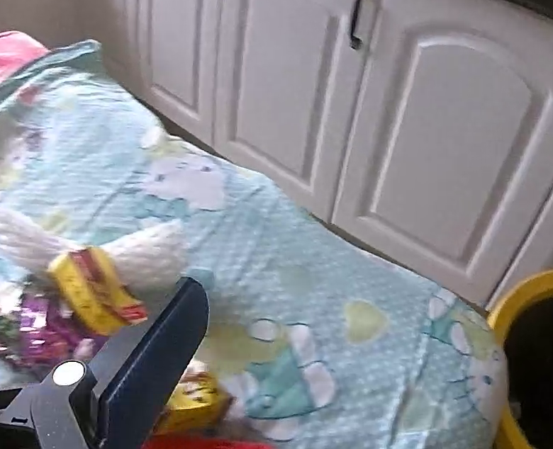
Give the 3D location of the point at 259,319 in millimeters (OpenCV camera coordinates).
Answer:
(-12, 60, 273)

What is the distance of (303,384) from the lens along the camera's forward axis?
241 mm

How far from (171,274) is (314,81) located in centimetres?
66.5

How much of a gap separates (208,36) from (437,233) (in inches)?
27.66

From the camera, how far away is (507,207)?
0.688m

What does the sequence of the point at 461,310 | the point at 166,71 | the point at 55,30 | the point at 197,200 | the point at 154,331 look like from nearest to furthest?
the point at 154,331 < the point at 461,310 < the point at 197,200 < the point at 166,71 < the point at 55,30

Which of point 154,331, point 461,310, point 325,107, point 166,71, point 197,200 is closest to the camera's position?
point 154,331

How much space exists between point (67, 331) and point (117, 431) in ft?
0.497

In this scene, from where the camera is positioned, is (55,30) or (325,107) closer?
(325,107)

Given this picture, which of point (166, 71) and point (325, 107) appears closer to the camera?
point (325, 107)

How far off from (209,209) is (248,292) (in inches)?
3.12

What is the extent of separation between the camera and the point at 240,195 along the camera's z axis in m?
0.349

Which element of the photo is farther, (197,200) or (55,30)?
(55,30)

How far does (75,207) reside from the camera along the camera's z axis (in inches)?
12.67

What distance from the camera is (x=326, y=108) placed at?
2.791 feet

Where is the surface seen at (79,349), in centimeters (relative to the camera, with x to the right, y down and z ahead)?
(-10.1, 6.4, 19.7)

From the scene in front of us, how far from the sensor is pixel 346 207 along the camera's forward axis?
95.2 centimetres

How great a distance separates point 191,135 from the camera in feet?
4.041

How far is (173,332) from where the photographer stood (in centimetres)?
10.1

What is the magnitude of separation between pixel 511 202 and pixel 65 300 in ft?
2.278

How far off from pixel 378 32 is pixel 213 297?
23.33 inches

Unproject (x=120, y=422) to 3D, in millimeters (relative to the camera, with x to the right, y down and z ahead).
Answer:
(-32, 39, 76)

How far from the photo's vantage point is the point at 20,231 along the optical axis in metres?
0.242
